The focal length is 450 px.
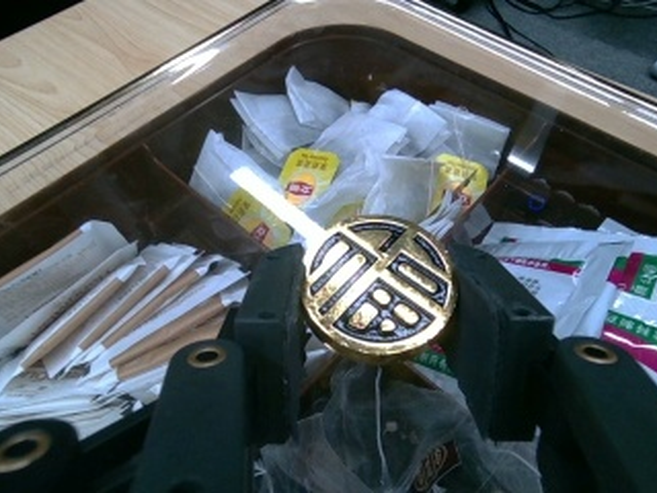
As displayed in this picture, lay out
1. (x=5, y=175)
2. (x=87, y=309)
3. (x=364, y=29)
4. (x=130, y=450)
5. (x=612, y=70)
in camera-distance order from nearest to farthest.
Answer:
(x=130, y=450) < (x=87, y=309) < (x=364, y=29) < (x=5, y=175) < (x=612, y=70)

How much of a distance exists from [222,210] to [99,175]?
0.176 feet

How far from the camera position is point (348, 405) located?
133 millimetres

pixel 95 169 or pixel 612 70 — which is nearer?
pixel 95 169

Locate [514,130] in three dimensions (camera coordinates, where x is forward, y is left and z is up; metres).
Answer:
(0.201, -0.084, 0.053)

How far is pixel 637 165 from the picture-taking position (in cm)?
17.6

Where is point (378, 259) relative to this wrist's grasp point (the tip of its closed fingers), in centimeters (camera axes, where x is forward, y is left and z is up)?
(-2.0, 0.0, 0.4)

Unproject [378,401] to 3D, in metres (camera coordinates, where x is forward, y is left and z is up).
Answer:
(0.132, -0.015, -0.046)

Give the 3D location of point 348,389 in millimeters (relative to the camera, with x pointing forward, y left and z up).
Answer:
(137, -6, -44)

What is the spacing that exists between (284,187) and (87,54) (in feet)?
0.78

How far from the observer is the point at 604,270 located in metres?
0.15

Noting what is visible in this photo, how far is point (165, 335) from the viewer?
0.522ft

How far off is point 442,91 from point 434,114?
19 millimetres

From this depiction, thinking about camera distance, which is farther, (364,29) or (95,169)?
(364,29)

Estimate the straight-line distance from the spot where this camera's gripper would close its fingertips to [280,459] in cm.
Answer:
5.9

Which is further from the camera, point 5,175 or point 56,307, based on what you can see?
point 5,175

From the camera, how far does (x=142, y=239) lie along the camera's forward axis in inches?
8.06

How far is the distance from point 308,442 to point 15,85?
1.079 ft

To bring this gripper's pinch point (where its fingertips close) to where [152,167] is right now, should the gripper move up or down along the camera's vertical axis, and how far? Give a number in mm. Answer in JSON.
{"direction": "up", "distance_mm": 41}

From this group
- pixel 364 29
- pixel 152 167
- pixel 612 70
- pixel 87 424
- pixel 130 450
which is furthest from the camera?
pixel 612 70

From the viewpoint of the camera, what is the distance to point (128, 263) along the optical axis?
179mm

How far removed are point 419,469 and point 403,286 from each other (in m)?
0.06

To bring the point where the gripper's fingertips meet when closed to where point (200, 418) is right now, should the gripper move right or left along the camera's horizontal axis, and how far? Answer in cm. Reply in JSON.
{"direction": "left", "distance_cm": 2.6}

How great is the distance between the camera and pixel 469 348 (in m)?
0.08

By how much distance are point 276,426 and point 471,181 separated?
142mm

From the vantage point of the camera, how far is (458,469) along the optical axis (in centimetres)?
12.1

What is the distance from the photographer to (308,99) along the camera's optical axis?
226 millimetres
